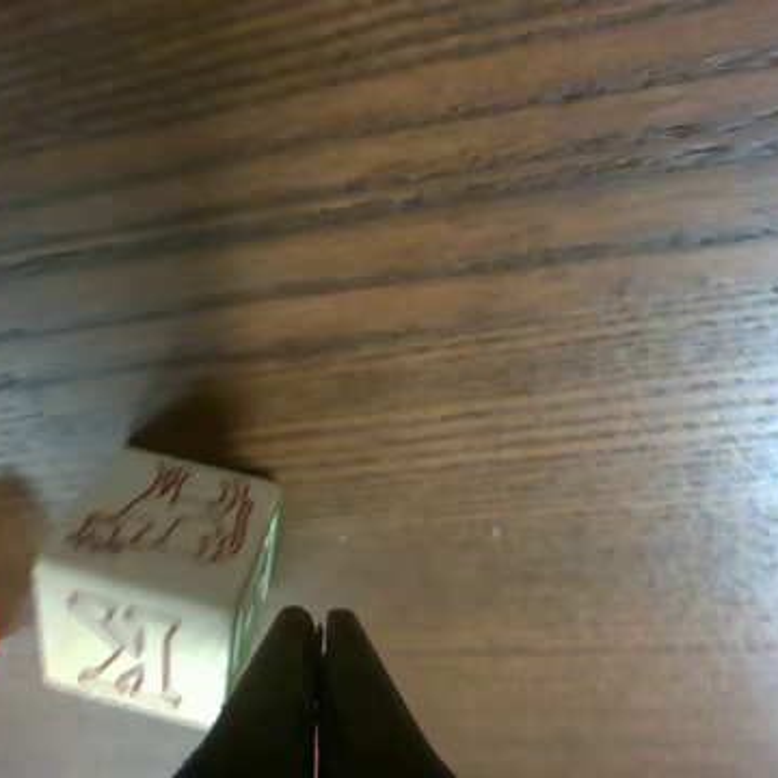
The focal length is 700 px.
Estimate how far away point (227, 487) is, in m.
0.12
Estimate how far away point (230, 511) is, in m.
0.11
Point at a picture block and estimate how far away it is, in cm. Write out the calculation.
Location: (154, 565)
Edges: (117, 705), (182, 461)
Apparent size = √((182 − 117)² + (705 − 461)²) = 253 px
True size ≈ 4.0 cm
Distance = focal length × true size ÷ apparent size = 700 × 4.0 ÷ 253 = 11.1 cm
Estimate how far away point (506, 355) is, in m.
0.10
